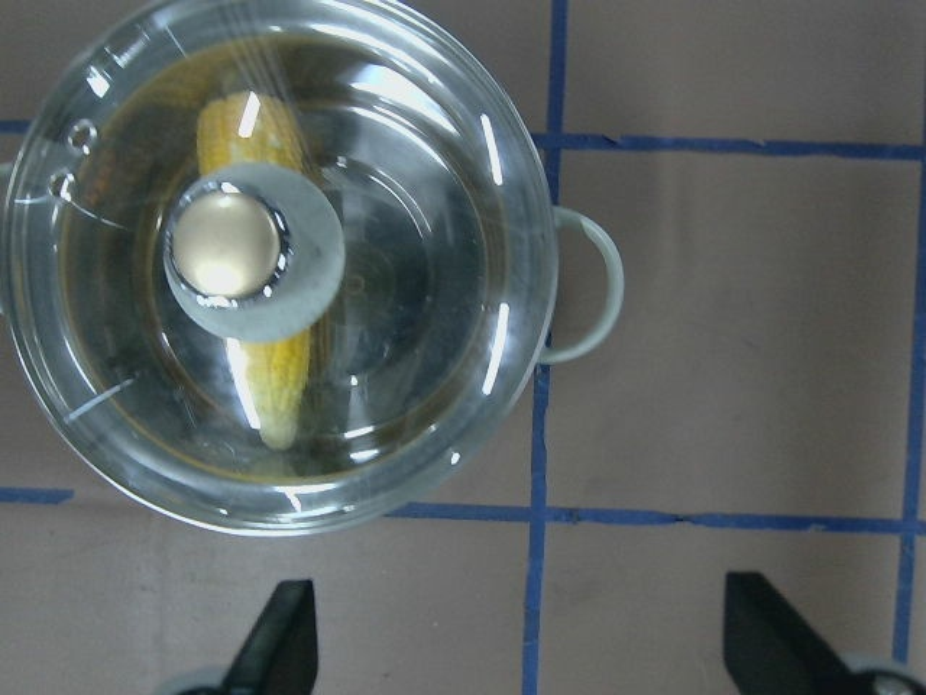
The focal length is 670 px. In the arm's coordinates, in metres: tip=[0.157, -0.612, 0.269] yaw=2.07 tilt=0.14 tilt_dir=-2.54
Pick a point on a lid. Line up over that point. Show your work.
Lid: at (421, 259)
Spot straight below the gripper: (493, 452)
Gap right in the image ≈ -0.040 m
Gap up in the image ≈ 0.115 m
Image right, in the arm's axes = (cos(yaw), sin(yaw)) = (cos(2.07), sin(2.07)) = (-0.479, 0.878)
Image up, in the arm's axes = (-sin(yaw), cos(yaw)) = (-0.878, -0.479)
Move = gap right × image right + gap up × image up = -0.040 × (-0.479, 0.878) + 0.115 × (-0.878, -0.479) = (-0.082, -0.090) m
Goal = tip + move = (0.157, -0.612) + (-0.082, -0.090) = (0.075, -0.702) m
Length of the move = √((-0.082)² + (-0.090)²) = 0.122 m
Lined up before moving (within 0.02 m)? 0.122 ≥ 0.02, so no
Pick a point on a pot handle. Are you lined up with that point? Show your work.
Pot handle: at (592, 283)
Spot straight below the gripper: (493, 452)
Gap right in the image ≈ 0.064 m
Gap up in the image ≈ 0.105 m
Image right, in the arm's axes = (cos(yaw), sin(yaw)) = (cos(2.07), sin(2.07)) = (-0.479, 0.878)
Image up, in the arm's axes = (-sin(yaw), cos(yaw)) = (-0.878, -0.479)
Move = gap right × image right + gap up × image up = 0.064 × (-0.479, 0.878) + 0.105 × (-0.878, -0.479) = (-0.123, 0.006) m
Goal = tip + move = (0.157, -0.612) + (-0.123, 0.006) = (0.034, -0.606) m
Length of the move = √((-0.123)² + 0.006²) = 0.123 m
Lined up (within 0.02 m)? 0.123 ≥ 0.02, so no
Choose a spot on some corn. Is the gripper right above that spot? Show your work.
Corn: at (277, 384)
Spot straight below the gripper: (493, 452)
Gap right in the image ≈ -0.105 m
Gap up in the image ≈ 0.047 m
Image right, in the arm's axes = (cos(yaw), sin(yaw)) = (cos(2.07), sin(2.07)) = (-0.479, 0.878)
Image up, in the arm's axes = (-sin(yaw), cos(yaw)) = (-0.878, -0.479)
Move = gap right × image right + gap up × image up = -0.105 × (-0.479, 0.878) + 0.047 × (-0.878, -0.479) = (0.009, -0.115) m
Goal = tip + move = (0.157, -0.612) + (0.009, -0.115) = (0.166, -0.727) m
Length of the move = √(0.009² + (-0.115)²) = 0.115 m
Lined up (within 0.02 m)? 0.115 ≥ 0.02, so no
